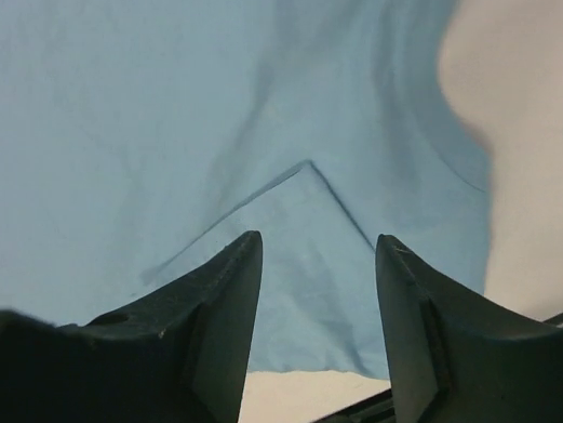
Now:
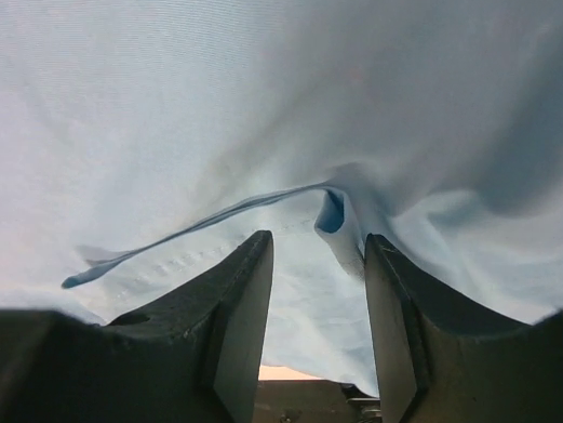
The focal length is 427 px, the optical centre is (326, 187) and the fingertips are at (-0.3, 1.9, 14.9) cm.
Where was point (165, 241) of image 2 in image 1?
[192, 244]
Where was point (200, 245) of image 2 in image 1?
[214, 244]
